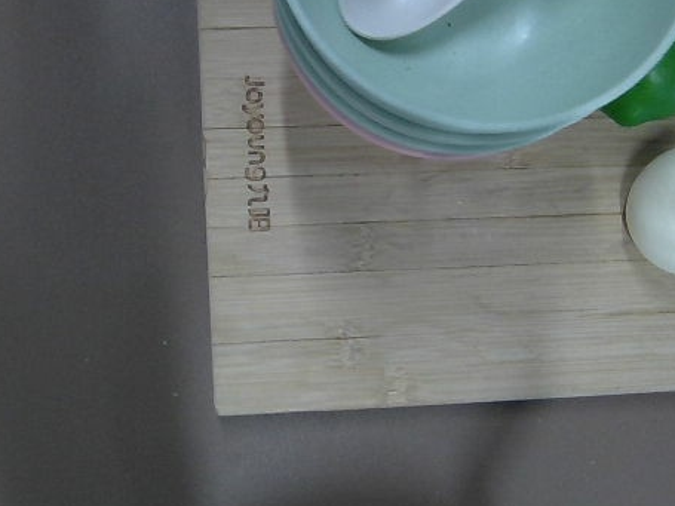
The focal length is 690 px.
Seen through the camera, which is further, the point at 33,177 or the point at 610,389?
the point at 610,389

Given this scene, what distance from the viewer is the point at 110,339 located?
0.319 meters

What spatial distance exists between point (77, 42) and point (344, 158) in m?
0.133

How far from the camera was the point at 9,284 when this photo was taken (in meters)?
0.314

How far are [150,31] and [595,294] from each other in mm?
241

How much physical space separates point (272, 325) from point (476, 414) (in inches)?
4.23

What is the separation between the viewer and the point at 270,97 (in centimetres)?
30.8

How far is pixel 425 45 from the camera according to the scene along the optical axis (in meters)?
0.256

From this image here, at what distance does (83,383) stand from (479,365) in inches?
7.31

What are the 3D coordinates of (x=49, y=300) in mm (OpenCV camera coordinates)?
(-134, 22, 316)

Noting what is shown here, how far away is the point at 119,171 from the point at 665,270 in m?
0.261

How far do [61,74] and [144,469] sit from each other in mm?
188

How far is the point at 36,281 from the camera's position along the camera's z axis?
1.032ft

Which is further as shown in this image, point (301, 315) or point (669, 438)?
point (669, 438)

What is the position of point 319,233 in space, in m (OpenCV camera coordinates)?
(-0.008, -0.009, 0.314)

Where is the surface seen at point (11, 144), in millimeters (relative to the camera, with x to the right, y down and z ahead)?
(-150, -50, 309)

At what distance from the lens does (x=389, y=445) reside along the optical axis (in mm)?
332

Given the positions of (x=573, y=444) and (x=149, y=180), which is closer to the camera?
(x=149, y=180)

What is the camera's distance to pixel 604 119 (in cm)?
32.3

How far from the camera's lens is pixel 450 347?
325mm

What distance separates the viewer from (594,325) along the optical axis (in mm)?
330
